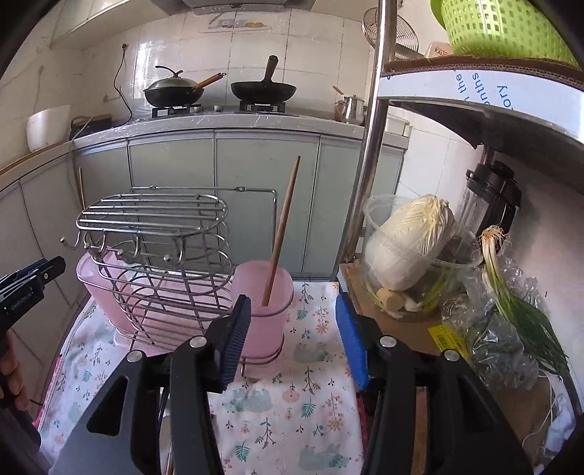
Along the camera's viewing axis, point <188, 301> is 33 centimeters out.
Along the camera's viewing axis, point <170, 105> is 83 centimeters out.
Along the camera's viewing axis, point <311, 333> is 34 centimeters out.
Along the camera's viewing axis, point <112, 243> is 90 centimeters out.
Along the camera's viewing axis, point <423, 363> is 6 centimeters out.
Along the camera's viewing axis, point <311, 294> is 40 centimeters out.
